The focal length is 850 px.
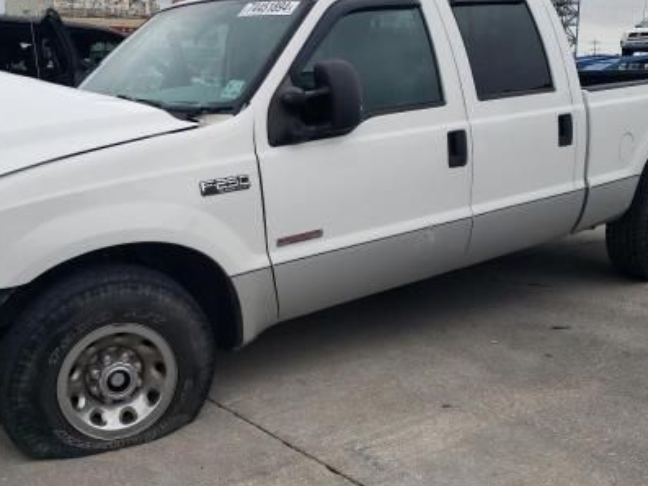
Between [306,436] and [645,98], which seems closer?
[306,436]

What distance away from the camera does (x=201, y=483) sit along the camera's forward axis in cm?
313

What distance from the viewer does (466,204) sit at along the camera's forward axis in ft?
14.1

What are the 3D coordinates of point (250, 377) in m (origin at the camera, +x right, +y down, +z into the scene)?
(-0.36, 0.65, 4.15)

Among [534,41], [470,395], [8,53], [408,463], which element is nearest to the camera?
[408,463]

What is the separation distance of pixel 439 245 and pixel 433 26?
3.55 feet

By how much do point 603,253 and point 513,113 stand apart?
2454 mm

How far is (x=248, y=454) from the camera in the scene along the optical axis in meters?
3.35

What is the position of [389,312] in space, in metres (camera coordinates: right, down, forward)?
(0.39, 0.41, 5.08)

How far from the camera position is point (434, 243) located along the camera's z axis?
4201mm

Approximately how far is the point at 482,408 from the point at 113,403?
1570mm

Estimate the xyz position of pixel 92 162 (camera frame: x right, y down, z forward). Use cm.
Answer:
(-85, -30, 310)

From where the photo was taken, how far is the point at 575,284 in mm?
5686

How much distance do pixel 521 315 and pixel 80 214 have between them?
289 centimetres

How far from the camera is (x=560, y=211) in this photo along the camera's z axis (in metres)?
4.81

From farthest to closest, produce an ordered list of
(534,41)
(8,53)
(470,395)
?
(8,53)
(534,41)
(470,395)

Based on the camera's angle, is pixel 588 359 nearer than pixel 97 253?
No

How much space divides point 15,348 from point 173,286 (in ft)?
2.11

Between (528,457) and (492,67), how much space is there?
2078mm

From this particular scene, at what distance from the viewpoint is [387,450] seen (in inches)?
132

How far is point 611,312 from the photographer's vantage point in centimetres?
509

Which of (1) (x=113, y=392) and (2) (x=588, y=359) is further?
(2) (x=588, y=359)

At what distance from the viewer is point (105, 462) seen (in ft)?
10.7
